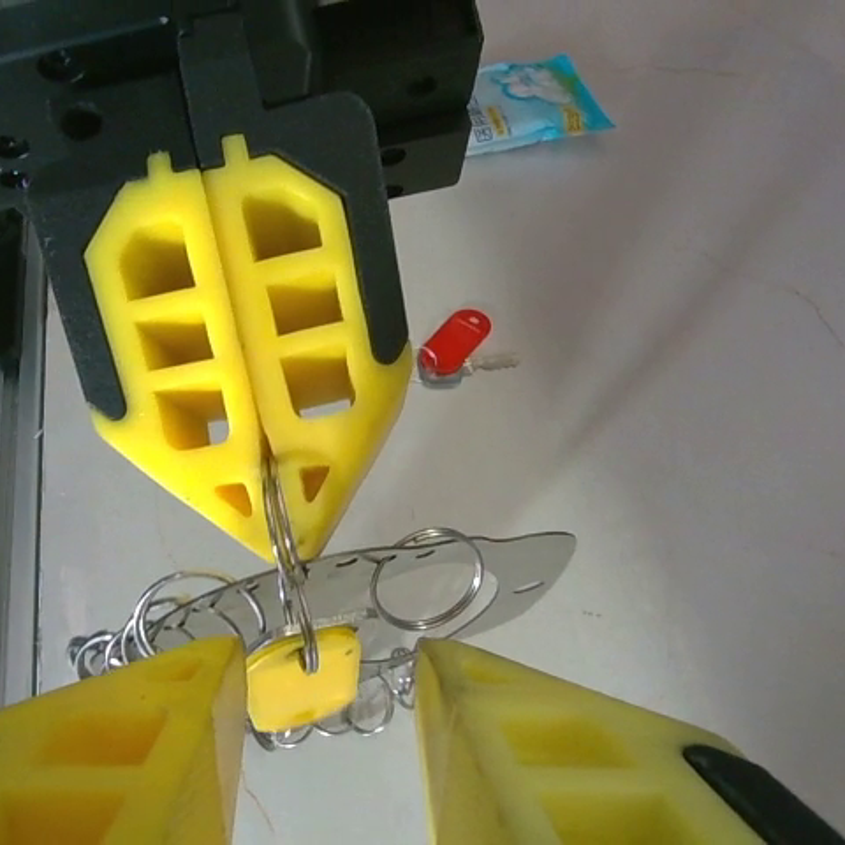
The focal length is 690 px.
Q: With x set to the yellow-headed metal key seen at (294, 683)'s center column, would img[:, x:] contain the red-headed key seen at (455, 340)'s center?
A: yes
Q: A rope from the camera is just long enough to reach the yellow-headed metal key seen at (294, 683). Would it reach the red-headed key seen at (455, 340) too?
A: no
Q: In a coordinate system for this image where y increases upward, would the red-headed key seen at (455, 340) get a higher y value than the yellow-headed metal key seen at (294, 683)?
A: yes
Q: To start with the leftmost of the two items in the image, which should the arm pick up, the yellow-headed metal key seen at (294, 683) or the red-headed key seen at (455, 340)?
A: the yellow-headed metal key
